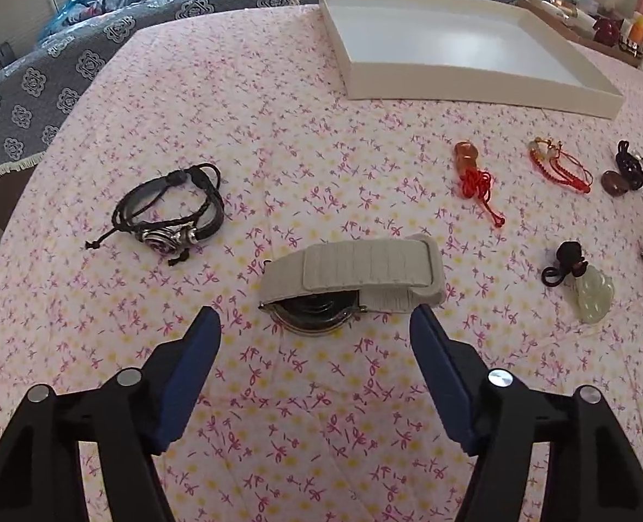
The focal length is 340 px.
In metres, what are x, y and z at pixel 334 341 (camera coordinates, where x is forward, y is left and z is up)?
(0.154, -0.006, -0.037)

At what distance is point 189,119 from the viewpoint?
0.233 m

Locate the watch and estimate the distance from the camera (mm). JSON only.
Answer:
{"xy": [350, 279], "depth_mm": 133}

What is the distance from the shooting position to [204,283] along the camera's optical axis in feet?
0.548

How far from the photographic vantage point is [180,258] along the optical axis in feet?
0.561

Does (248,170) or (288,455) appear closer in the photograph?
(288,455)

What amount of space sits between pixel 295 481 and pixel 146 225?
146mm

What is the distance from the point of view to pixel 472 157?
20.7 cm

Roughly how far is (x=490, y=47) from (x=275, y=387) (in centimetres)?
41.3

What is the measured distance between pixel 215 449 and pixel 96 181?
0.199 m

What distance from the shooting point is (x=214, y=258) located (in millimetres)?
175

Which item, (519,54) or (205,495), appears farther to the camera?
(519,54)

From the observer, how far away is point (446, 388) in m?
0.083

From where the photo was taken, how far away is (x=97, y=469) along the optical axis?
0.375ft

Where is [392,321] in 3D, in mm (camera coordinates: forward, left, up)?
(158, -34, -29)

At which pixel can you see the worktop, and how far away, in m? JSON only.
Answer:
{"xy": [292, 108], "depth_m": 0.235}

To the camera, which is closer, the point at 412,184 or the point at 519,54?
the point at 412,184

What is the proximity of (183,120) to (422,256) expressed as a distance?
8.22 inches

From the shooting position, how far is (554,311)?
0.514ft
